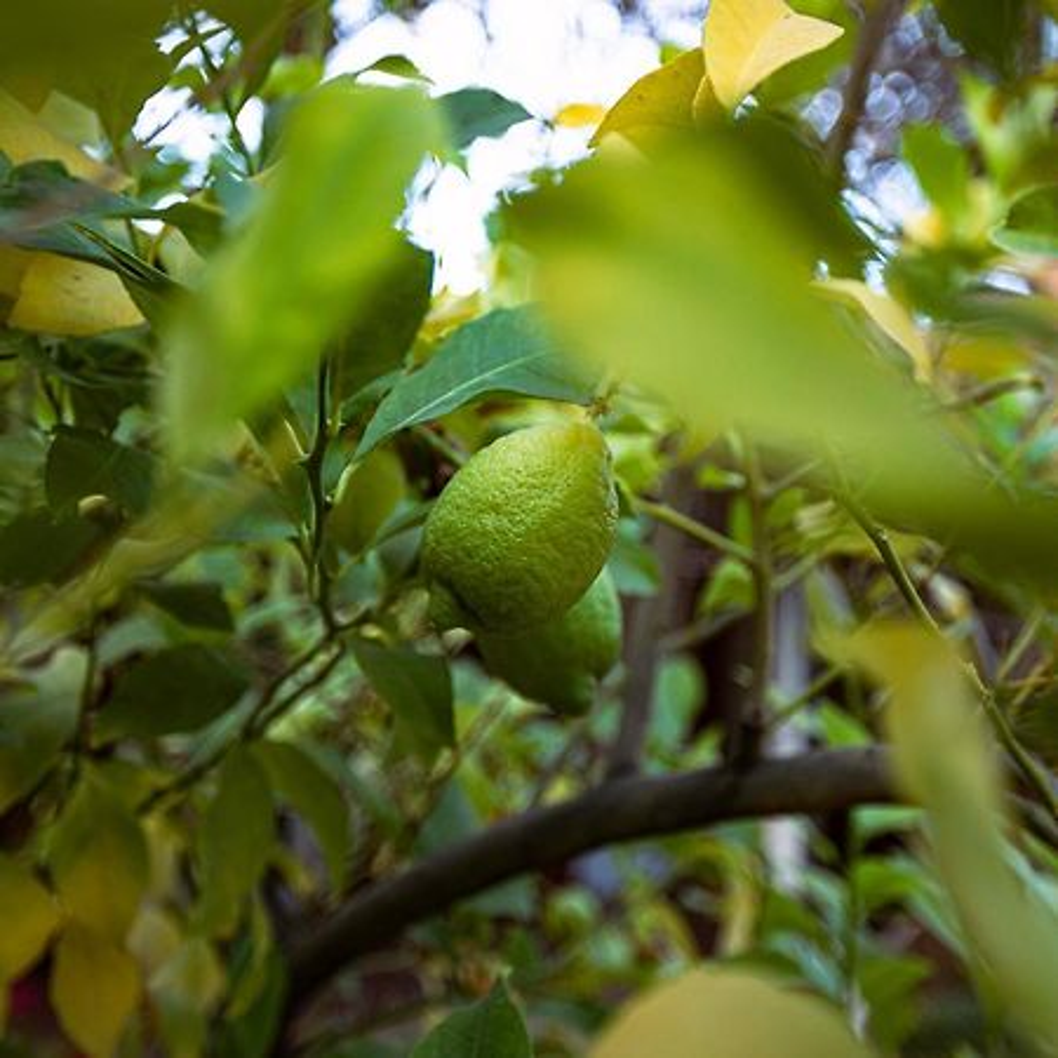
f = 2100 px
The unripe lemon at pixel [520, 530] and the green leaf at pixel [295, 262] sit about 231mm from each other.
The spot at [586, 309] and the branch at pixel [577, 838] sit about 721mm from each other.
The spot at [955, 8] and the spot at [379, 342] sit about 243mm from each other.
